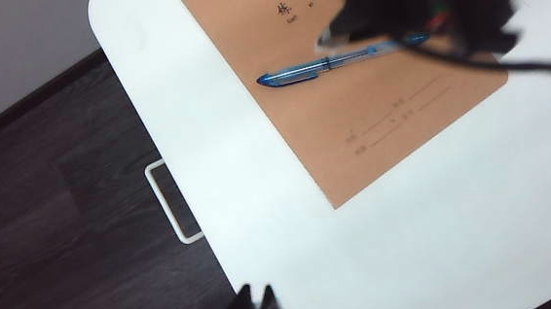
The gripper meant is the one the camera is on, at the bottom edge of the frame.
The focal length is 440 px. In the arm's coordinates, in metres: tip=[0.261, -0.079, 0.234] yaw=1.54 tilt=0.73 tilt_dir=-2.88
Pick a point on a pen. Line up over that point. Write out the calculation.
Pen: at (304, 71)
Going straight down, the gripper lands at: (370, 233)
Gap right in the image ≈ -0.055 m
Gap up in the image ≈ 0.138 m
Image right, in the arm's axes = (cos(yaw), sin(yaw)) = (cos(1.54), sin(1.54)) = (0.031, 1.000)
Image up, in the arm's axes = (-sin(yaw), cos(yaw)) = (-1.000, 0.031)
Move = gap right × image right + gap up × image up = -0.055 × (0.031, 1.000) + 0.138 × (-1.000, 0.031) = (-0.140, -0.051) m
New position = tip + move = (0.261, -0.079) + (-0.140, -0.051) = (0.121, -0.130) m
Distance to move = √((-0.140)² + (-0.051)²) = 0.149 m
Lined up already (within 0.02 m)? 0.149 ≥ 0.02, so no
